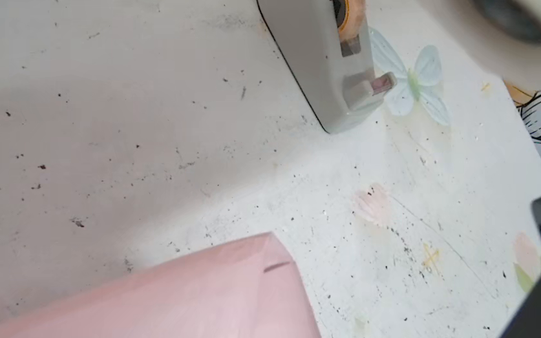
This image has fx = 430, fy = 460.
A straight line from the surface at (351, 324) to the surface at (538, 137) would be 42.9 centimeters long.
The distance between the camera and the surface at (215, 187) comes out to 26.5 centimeters.
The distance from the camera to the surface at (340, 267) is 29.1 centimeters.
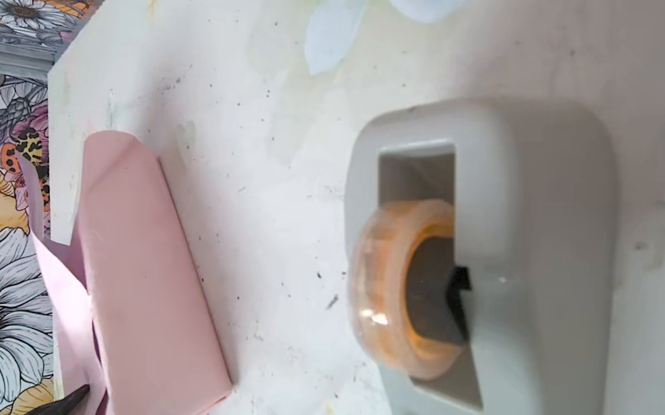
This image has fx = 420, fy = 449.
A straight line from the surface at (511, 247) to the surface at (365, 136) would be 4.9 centimeters long.
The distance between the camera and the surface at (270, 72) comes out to 23.6 centimeters.
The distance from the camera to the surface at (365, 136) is 12.5 centimeters.
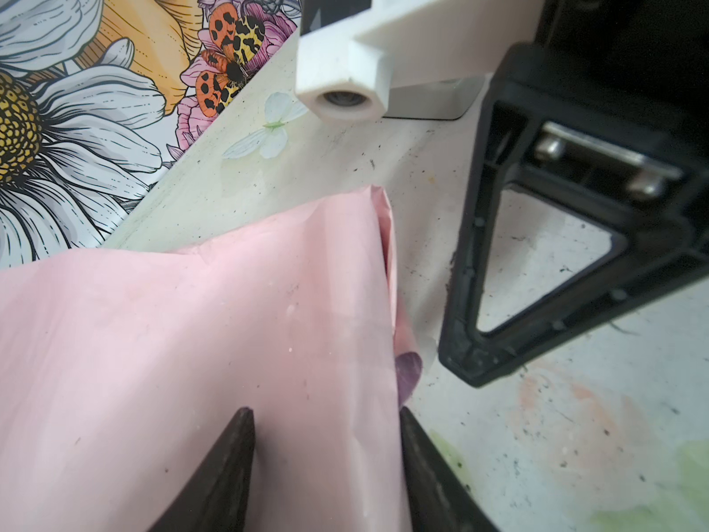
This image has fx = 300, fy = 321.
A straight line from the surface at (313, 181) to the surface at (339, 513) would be 22.2 centimeters long.
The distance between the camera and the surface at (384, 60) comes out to 10.8 centimeters.
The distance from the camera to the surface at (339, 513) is 7.3 centimeters.
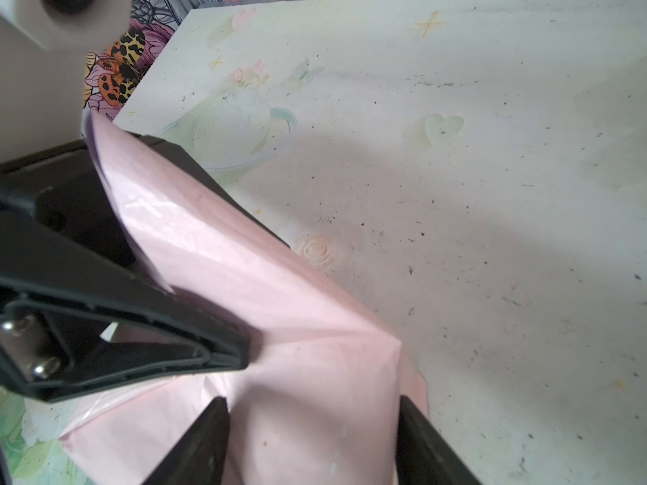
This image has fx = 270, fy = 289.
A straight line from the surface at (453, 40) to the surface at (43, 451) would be 61.6 centimeters long.
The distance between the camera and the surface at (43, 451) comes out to 28.1 centimeters.
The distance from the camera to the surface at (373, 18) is 35.8 centimeters.
